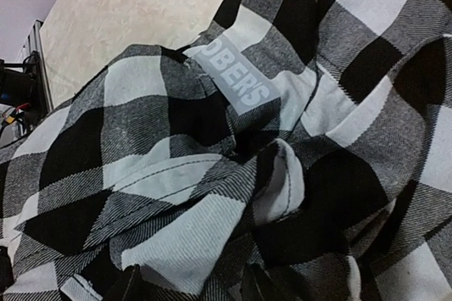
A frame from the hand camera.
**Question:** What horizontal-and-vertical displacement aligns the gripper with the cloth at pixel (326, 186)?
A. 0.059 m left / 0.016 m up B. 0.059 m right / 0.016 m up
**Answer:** B. 0.059 m right / 0.016 m up

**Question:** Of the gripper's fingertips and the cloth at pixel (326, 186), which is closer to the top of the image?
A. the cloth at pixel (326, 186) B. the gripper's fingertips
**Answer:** A. the cloth at pixel (326, 186)

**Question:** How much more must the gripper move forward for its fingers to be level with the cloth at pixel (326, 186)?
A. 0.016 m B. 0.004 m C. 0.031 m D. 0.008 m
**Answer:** C. 0.031 m

